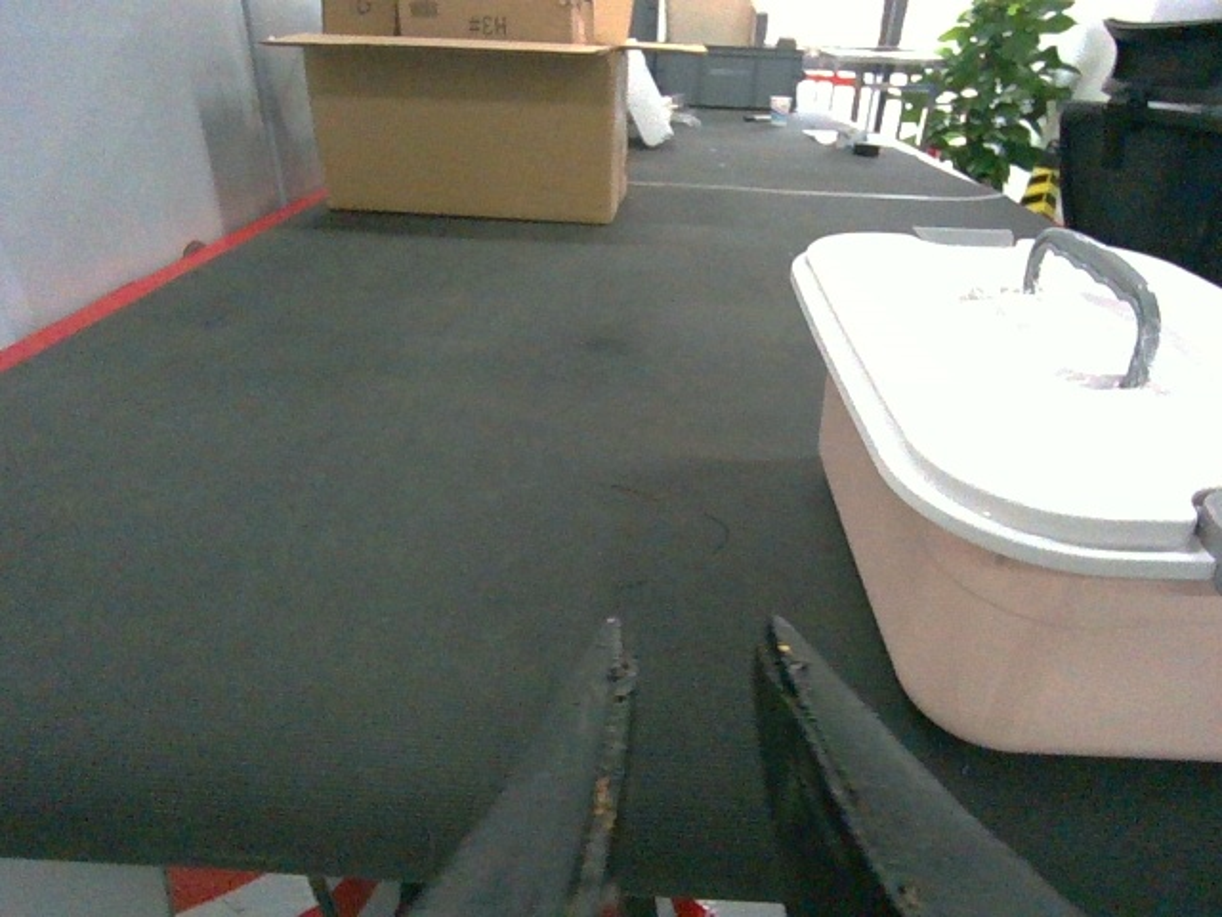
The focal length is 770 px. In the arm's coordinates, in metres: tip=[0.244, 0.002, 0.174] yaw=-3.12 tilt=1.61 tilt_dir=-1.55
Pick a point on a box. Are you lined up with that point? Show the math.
Box: at (1012, 575)
Where the gripper would land, going straight down: below the image
Gap right in the image ≈ 0.137 m
Gap up in the image ≈ 0.150 m
Image right, in the arm's axes = (cos(yaw), sin(yaw)) = (cos(-3.12), sin(-3.12)) = (-1.000, -0.022)
Image up, in the arm's axes = (-sin(yaw), cos(yaw)) = (0.022, -1.000)
Move = gap right × image right + gap up × image up = 0.137 × (-1.000, -0.022) + 0.150 × (0.022, -1.000) = (-0.134, -0.153) m
Goal = tip + move = (0.244, 0.002) + (-0.134, -0.153) = (0.110, -0.151) m
Distance to move = √((-0.134)² + (-0.153)²) = 0.203 m
Lined up (within 0.02 m)? 0.203 ≥ 0.02, so no
